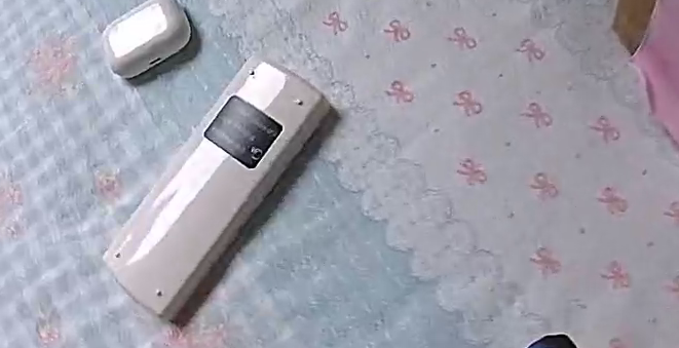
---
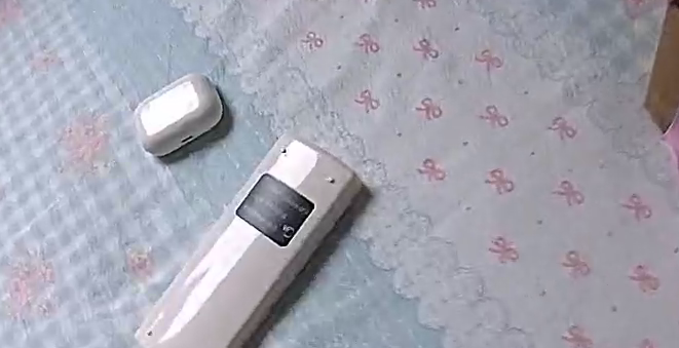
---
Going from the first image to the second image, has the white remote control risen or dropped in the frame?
dropped
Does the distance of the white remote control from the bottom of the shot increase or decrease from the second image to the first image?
increase
